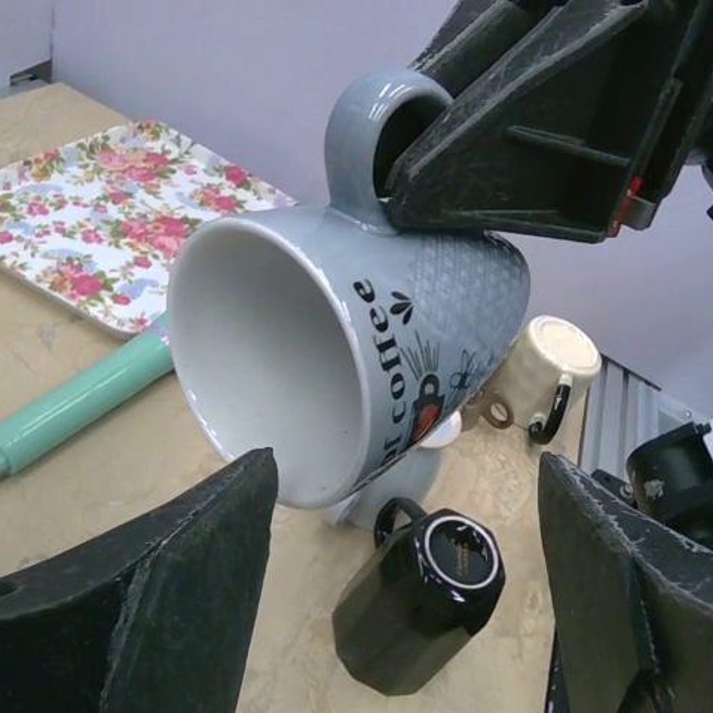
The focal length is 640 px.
Give the straight-line distance between the grey glazed mug at (345, 320) and the tool tip. Report lengths in centimetres. Answer in JSON. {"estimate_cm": 4.3}
